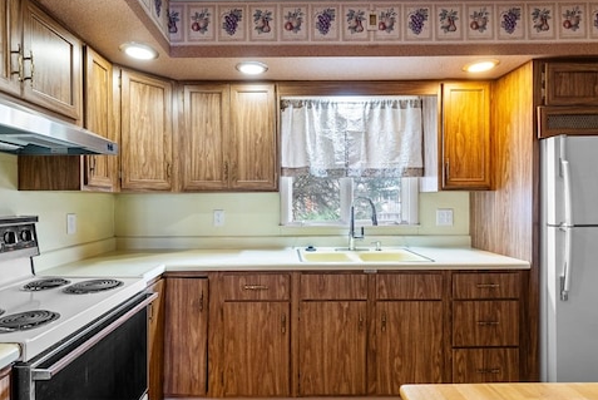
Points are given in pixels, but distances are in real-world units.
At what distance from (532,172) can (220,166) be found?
1803 mm

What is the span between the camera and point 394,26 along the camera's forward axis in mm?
2211

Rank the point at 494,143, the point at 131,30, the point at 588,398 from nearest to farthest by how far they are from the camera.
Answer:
the point at 588,398, the point at 131,30, the point at 494,143

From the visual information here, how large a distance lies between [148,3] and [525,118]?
207 cm

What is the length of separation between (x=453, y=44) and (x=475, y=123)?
630 millimetres

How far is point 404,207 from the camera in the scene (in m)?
3.00

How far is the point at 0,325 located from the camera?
3.62 feet

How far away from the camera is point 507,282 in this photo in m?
2.32

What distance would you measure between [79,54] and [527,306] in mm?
2701

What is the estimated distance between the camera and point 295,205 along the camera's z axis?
9.74 ft

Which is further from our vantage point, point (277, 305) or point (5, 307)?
point (277, 305)

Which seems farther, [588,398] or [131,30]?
[131,30]

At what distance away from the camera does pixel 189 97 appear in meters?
2.57

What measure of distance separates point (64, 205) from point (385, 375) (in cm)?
204

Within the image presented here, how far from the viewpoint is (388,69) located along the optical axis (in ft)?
8.01

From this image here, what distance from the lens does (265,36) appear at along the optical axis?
2.18 m

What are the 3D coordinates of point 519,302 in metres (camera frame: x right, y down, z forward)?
(1.24, 0.58, 2.33)

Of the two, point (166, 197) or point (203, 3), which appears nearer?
point (203, 3)

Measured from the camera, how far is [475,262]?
90.9 inches

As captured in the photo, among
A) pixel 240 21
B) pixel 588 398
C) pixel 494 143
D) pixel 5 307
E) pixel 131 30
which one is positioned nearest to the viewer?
pixel 588 398

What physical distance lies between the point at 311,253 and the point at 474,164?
1195mm

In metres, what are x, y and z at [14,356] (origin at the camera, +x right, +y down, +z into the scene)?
(-0.71, 0.39, 0.97)

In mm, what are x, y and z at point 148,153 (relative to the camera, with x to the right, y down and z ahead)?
(-911, -279, 2395)
